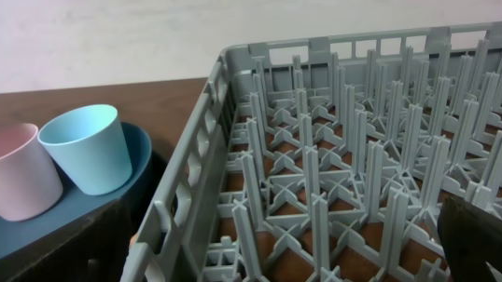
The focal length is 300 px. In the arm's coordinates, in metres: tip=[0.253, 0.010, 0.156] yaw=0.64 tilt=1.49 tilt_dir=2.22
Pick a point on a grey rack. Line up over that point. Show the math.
Grey rack: at (189, 181)
Where the gripper would land: below the image
Gap right in the image ≈ -0.095 m
Gap up in the image ≈ 0.134 m
Image right, in the arm's axes = (cos(yaw), sin(yaw)) = (cos(0.64), sin(0.64)) = (0.802, 0.597)
Image up, in the arm's axes = (-sin(yaw), cos(yaw)) = (-0.597, 0.802)
Move = gap right × image right + gap up × image up = -0.095 × (0.802, 0.597) + 0.134 × (-0.597, 0.802) = (-0.156, 0.051) m
Target = tip + move = (0.253, 0.010) + (-0.156, 0.051) = (0.097, 0.061) m
Length of the move = √((-0.156)² + 0.051²) = 0.164 m
Lined up before the move (within 0.02 m)? 0.164 ≥ 0.02, so no
